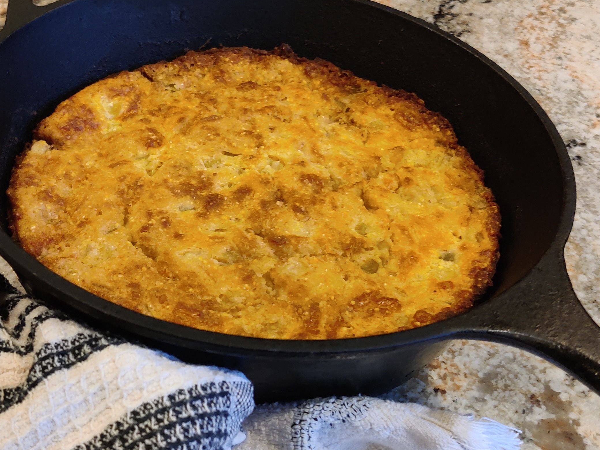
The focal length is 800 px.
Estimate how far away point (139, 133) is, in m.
0.390
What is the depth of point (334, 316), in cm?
33.0
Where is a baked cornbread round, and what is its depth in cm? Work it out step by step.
Position in the image: (258, 197)
Opposite edges: (15, 168), (498, 227)
Size in pixels = sqrt((498 - 15)^2 + (227 - 168)^2) = 487 px
Real size: about 22.3 cm
Distance = focal length * real size / size in pixels = 800 * 22.3 / 487 = 36.6 cm
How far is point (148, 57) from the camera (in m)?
0.439
